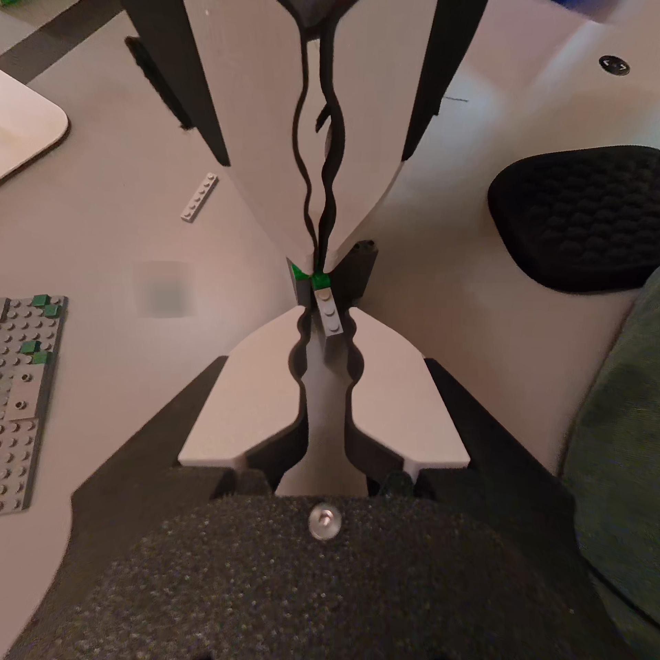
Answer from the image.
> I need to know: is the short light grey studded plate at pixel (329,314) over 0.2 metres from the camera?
No.
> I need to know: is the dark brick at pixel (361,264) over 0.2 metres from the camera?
No.
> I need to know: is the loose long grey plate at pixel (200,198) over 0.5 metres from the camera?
No.
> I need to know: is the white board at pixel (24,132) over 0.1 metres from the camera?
Yes.
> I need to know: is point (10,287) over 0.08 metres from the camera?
Yes.
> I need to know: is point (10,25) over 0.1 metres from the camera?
Yes.
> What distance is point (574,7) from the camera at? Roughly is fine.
Estimated at 0.35 metres.
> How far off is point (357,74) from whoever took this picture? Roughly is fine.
About 0.08 metres.
